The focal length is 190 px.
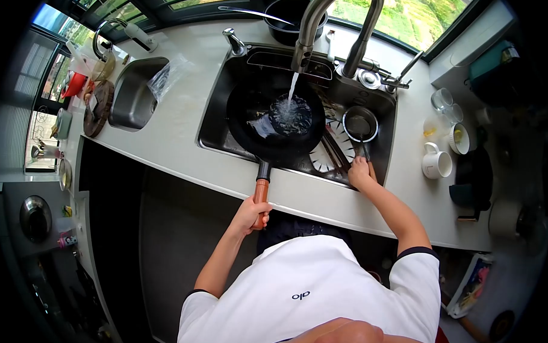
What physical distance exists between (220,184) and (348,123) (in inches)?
22.19

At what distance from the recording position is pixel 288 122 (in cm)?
63.2

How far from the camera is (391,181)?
493 millimetres

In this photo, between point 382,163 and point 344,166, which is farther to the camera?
point 344,166

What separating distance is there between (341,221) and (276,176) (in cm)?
23.9

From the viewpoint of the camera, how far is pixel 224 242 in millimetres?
398

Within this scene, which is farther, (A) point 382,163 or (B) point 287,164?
(B) point 287,164

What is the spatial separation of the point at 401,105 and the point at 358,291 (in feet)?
1.851

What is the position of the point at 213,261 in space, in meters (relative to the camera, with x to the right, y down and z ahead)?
(-0.144, 0.213, 0.387)

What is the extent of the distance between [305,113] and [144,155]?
2.038 ft

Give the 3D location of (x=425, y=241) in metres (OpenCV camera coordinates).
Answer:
(0.290, 0.134, 0.248)

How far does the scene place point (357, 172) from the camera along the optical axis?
1.676ft

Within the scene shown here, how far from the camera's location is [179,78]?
55.7cm

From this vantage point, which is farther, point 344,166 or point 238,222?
point 344,166

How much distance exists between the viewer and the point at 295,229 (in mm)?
492

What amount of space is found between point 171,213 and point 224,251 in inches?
64.96

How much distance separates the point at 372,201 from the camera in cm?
42.4

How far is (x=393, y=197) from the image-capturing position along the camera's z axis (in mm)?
381

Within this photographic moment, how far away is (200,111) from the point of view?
1.853ft

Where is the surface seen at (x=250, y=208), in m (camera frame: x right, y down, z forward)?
(-0.053, 0.085, 0.415)

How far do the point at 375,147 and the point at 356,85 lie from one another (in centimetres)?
26.0
